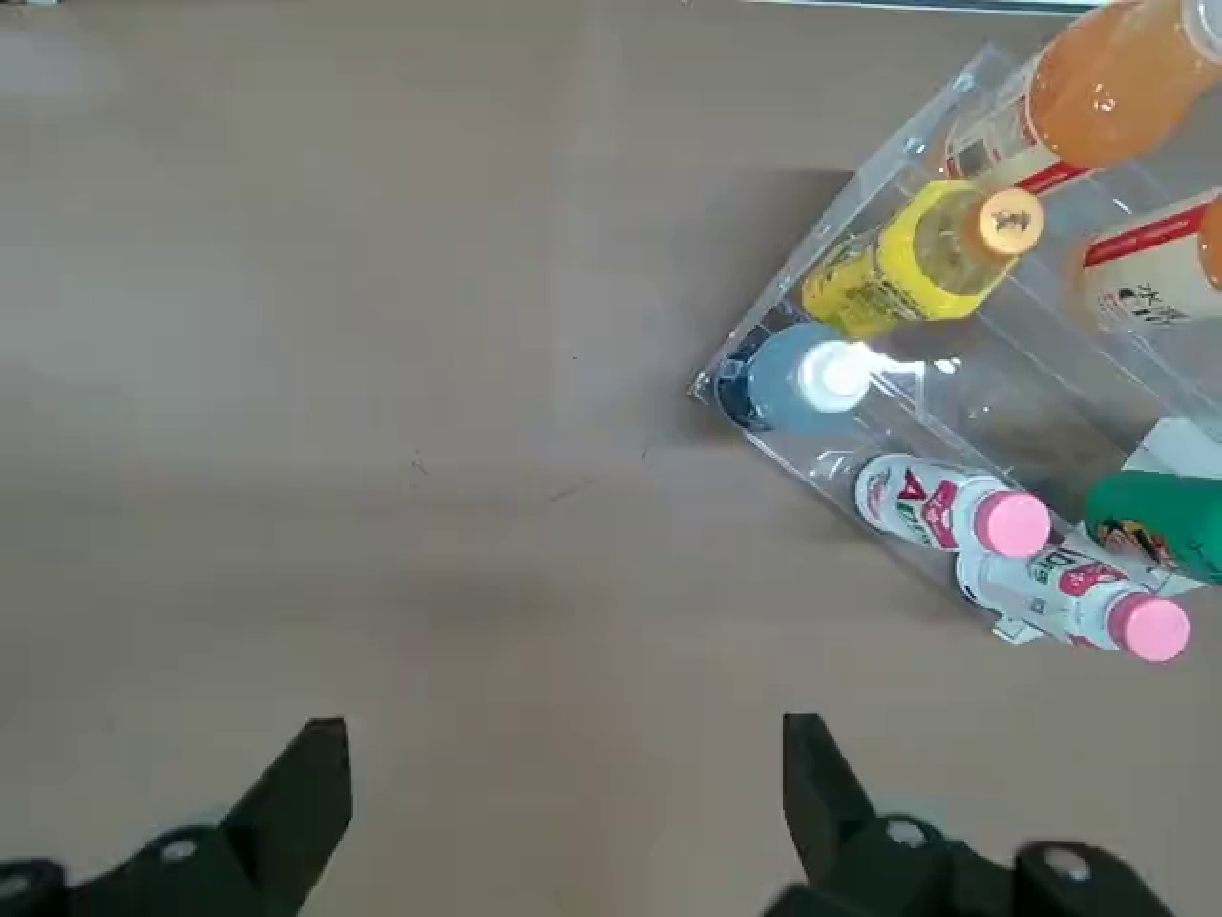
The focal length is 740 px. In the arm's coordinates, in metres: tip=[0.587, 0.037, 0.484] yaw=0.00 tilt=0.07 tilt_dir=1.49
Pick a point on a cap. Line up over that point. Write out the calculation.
Cap: pixel (1148, 625)
Going straight down, the gripper lands at: (602, 499)
Gap right in the picture ≈ 0.331 m
Gap up in the picture ≈ -0.060 m
Picture right, in the arm's axes = (cos(yaw), sin(yaw)) = (cos(0.00), sin(0.00)) = (1.000, 0.000)
Picture up, in the arm's axes = (-sin(yaw), cos(yaw)) = (0.000, 1.000)
Move = gap right * picture right + gap up * picture up = 0.331 * (1.000, 0.000) + (-0.060) * (0.000, 1.000) = (0.331, -0.060) m
New position = tip + move = (0.587, 0.037) + (0.331, -0.060) = (0.918, -0.023) m
Length of the move = sqrt(0.331^2 + (-0.060)^2) = 0.336 m
Lined up before the move (within 0.02 m)? 0.336 >= 0.02, so no
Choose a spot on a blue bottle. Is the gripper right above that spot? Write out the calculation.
Blue bottle: pixel (799, 381)
Going straight down, the gripper lands at: (602, 499)
Gap right in the picture ≈ 0.112 m
Gap up in the picture ≈ 0.086 m
Picture right, in the arm's axes = (cos(yaw), sin(yaw)) = (cos(0.00), sin(0.00)) = (1.000, 0.000)
Picture up, in the arm's axes = (-sin(yaw), cos(yaw)) = (0.000, 1.000)
Move = gap right * picture right + gap up * picture up = 0.112 * (1.000, 0.000) + 0.086 * (0.000, 1.000) = (0.112, 0.086) m
New position = tip + move = (0.587, 0.037) + (0.112, 0.086) = (0.699, 0.123) m
Length of the move = sqrt(0.112^2 + 0.086^2) = 0.141 m
Lined up (within 0.02 m)? 0.141 >= 0.02, so no
